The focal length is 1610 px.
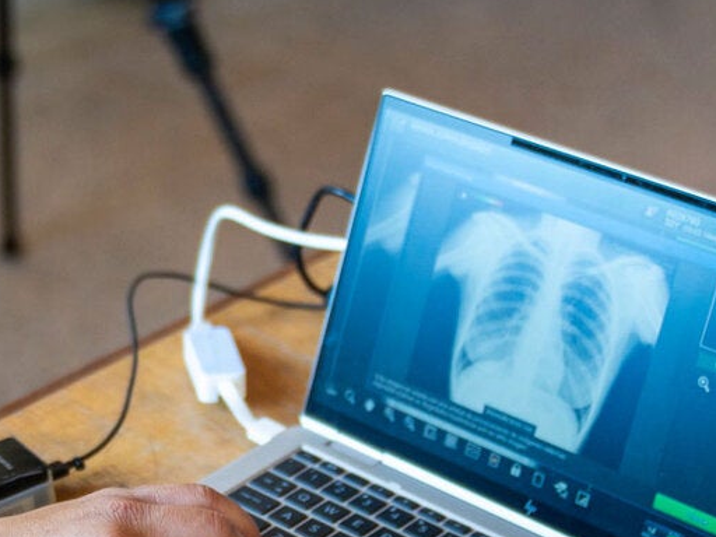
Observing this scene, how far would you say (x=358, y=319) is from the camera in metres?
1.08

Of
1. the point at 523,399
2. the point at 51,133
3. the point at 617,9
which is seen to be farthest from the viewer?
the point at 617,9

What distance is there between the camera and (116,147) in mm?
3003

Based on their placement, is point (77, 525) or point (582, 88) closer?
point (77, 525)

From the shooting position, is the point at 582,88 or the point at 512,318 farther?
the point at 582,88

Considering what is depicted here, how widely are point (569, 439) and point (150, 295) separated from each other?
1.40m

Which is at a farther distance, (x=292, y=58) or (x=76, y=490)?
(x=292, y=58)

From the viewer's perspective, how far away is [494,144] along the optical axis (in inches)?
40.1

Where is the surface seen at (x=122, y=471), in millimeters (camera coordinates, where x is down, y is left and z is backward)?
(136, 156, -1061)

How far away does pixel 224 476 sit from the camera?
1046mm

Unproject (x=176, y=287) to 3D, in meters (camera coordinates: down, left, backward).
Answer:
(0.03, 0.28, -2.45)

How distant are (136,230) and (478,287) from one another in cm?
176

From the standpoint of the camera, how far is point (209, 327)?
3.89ft

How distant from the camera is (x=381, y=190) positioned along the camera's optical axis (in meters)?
1.06

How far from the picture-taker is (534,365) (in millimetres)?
1013

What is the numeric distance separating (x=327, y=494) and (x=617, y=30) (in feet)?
8.85

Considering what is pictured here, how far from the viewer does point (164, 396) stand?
3.78 ft

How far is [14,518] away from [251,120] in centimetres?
226

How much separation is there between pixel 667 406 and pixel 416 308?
0.58ft

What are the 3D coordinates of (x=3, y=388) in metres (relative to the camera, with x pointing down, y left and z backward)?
(0.17, 0.52, -2.32)

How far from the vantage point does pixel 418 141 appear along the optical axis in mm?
1043

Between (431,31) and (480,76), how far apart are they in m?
0.24

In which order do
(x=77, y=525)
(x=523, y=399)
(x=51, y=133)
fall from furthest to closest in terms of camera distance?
(x=51, y=133) → (x=523, y=399) → (x=77, y=525)
